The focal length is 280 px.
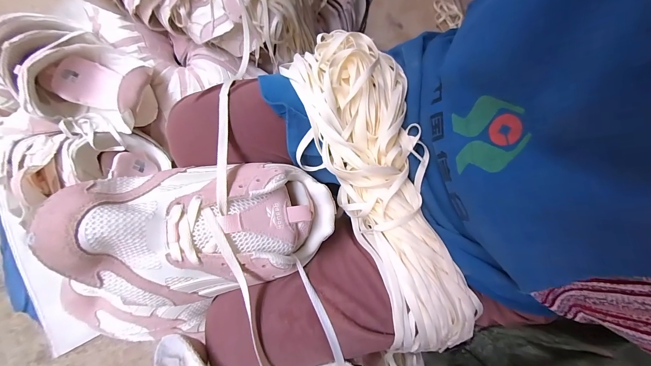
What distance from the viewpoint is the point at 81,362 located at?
63.1cm

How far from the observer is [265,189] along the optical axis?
0.25m

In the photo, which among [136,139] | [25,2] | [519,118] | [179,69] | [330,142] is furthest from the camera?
[25,2]

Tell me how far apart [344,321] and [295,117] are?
0.21m

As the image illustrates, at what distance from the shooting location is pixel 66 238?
198 millimetres

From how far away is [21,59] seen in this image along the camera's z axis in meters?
0.48

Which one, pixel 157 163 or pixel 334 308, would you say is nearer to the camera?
pixel 334 308

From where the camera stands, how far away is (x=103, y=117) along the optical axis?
21.34 inches

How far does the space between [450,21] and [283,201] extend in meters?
0.89

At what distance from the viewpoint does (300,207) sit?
0.885 ft

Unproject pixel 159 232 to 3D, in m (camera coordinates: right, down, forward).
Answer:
(-0.135, 0.040, 0.224)

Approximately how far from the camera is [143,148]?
592 millimetres

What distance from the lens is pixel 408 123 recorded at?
31.6cm

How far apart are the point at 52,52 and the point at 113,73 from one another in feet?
0.29

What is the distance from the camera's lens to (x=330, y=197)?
0.30m

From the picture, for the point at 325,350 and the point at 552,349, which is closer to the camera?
the point at 325,350

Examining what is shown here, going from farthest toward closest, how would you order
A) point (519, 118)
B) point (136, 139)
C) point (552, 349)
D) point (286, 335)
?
1. point (136, 139)
2. point (552, 349)
3. point (286, 335)
4. point (519, 118)

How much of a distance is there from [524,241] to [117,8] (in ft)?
2.80

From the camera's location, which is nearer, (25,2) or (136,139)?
(136,139)

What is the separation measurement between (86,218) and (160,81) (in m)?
0.51

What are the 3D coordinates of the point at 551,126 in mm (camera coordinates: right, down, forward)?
(155, -39, 189)

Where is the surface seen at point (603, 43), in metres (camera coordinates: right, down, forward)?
(0.151, -0.076, 0.150)

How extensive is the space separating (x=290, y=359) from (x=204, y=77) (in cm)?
58.5
